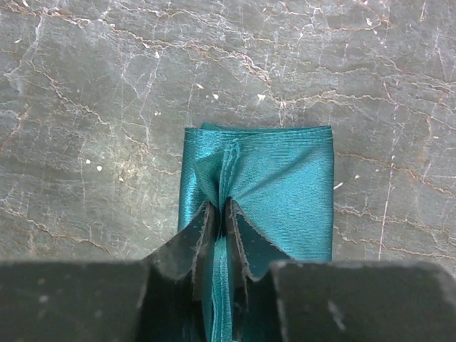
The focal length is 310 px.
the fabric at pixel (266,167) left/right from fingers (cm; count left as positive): -2.6
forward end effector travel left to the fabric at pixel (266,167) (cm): 3.2
